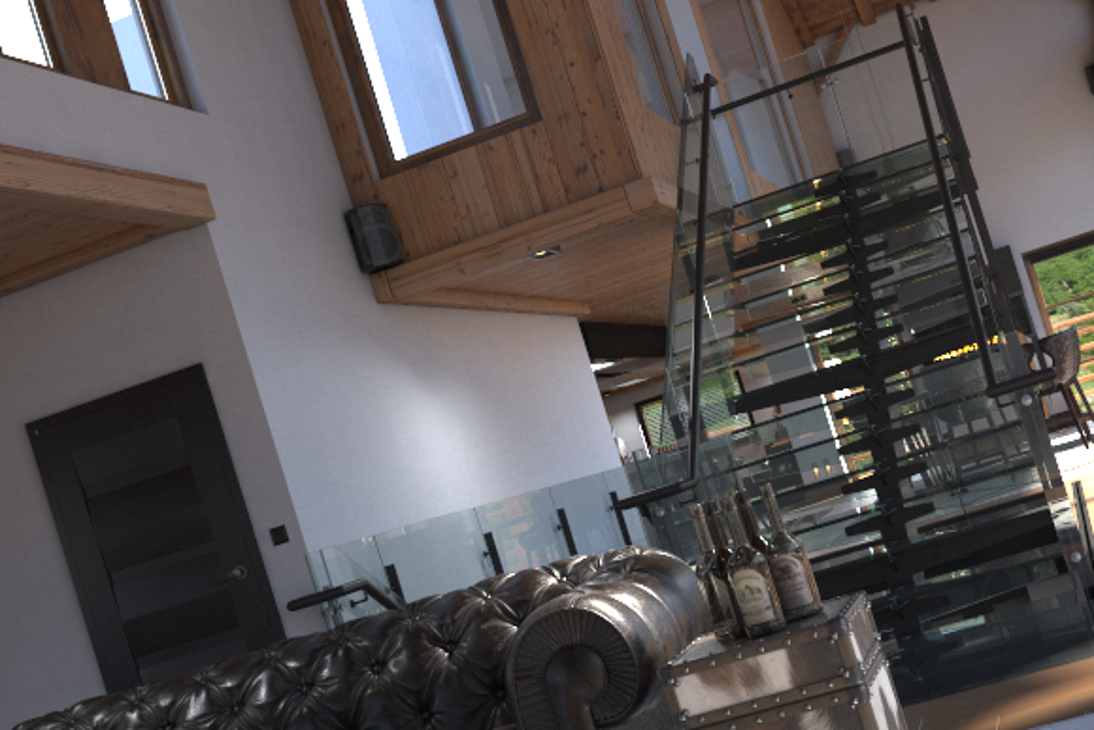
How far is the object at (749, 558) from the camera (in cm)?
337.9
